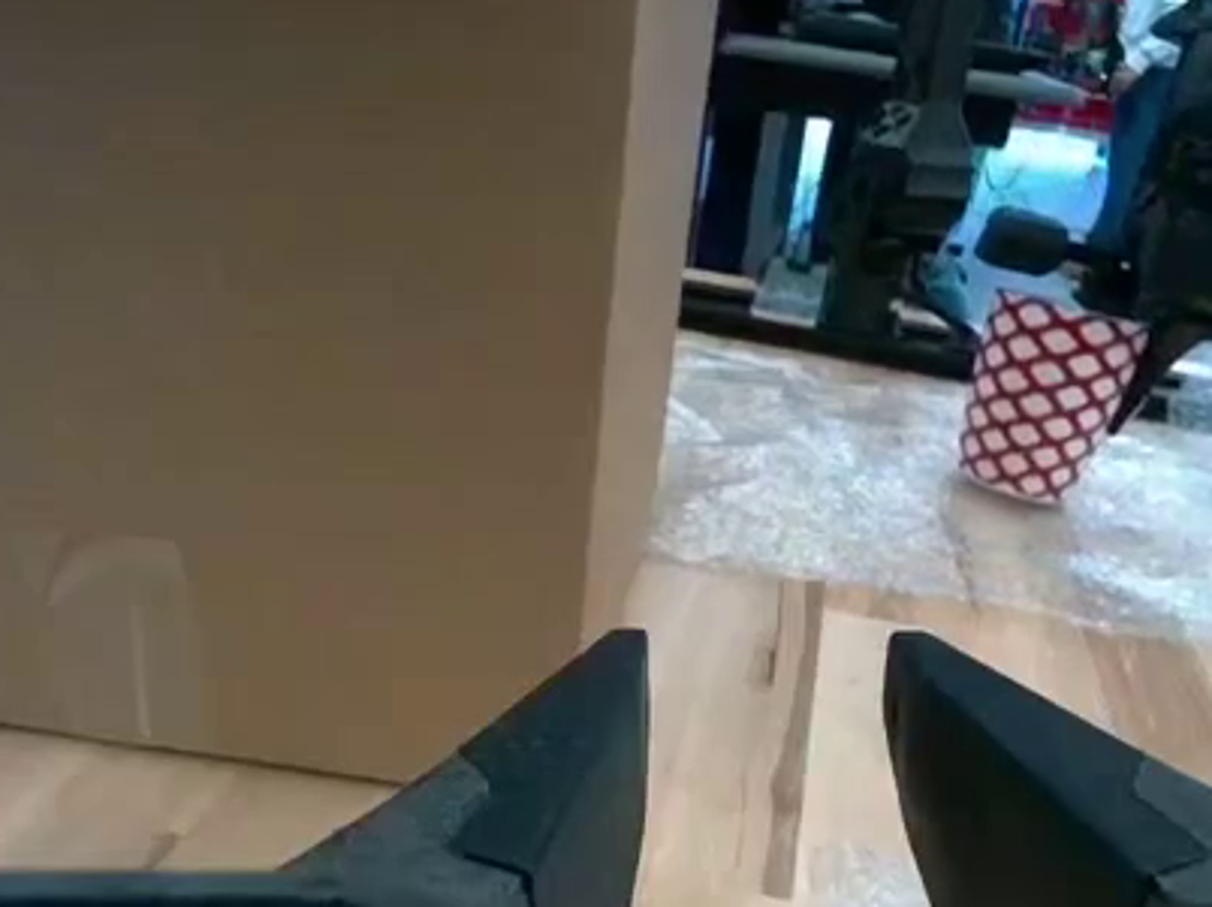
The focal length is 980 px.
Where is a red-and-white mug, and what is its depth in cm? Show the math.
Position in the image: (1044, 396)
Endpoints: (1020, 499), (1072, 307)
Size in pixels = √((1072 − 1020)² + (499 − 307)²) = 199 px
Real size ≈ 11.3 cm
Depth = focal length × real size ÷ size in pixels = 980 × 11.3 ÷ 199 = 55.6 cm
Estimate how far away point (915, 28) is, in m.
0.648
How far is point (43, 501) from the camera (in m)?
0.263
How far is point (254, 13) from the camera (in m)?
0.202
